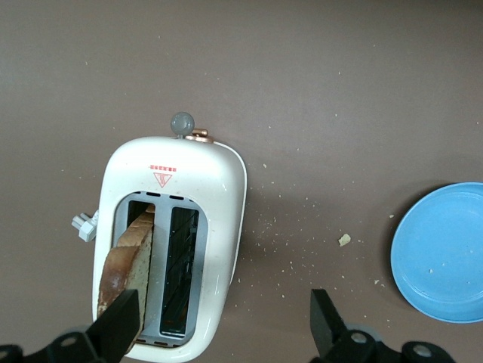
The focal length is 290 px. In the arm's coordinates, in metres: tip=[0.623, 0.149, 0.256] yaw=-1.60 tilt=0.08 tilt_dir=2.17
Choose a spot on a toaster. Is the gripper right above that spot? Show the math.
Toaster: pixel (214, 197)
Going straight down, the gripper lands at: (248, 203)
Error right in the picture ~ -0.022 m
Error up in the picture ~ 0.037 m
Picture right, in the arm's axes = (cos(yaw), sin(yaw)) = (cos(-1.60), sin(-1.60)) = (-0.029, -1.000)
Picture up, in the arm's axes = (-sin(yaw), cos(yaw)) = (1.000, -0.029)
Move = error right * picture right + error up * picture up = -0.022 * (-0.029, -1.000) + 0.037 * (1.000, -0.029) = (0.038, 0.021) m
Target = tip + move = (0.623, 0.149) + (0.038, 0.021) = (0.661, 0.170) m
Length of the move = sqrt(0.038**2 + 0.021**2) = 0.043 m
Lined up (within 0.02 m)? 0.043 >= 0.02, so no
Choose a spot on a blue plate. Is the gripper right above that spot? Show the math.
Blue plate: pixel (441, 253)
Going straight down, the gripper lands at: (248, 203)
Error right in the picture ~ 0.276 m
Error up in the picture ~ -0.075 m
Picture right, in the arm's axes = (cos(yaw), sin(yaw)) = (cos(-1.60), sin(-1.60)) = (-0.029, -1.000)
Picture up, in the arm's axes = (-sin(yaw), cos(yaw)) = (1.000, -0.029)
Move = error right * picture right + error up * picture up = 0.276 * (-0.029, -1.000) + (-0.075) * (1.000, -0.029) = (-0.083, -0.274) m
Target = tip + move = (0.623, 0.149) + (-0.083, -0.274) = (0.540, -0.125) m
Length of the move = sqrt((-0.083)**2 + (-0.274)**2) = 0.286 m
Lined up (within 0.02 m)? 0.286 >= 0.02, so no
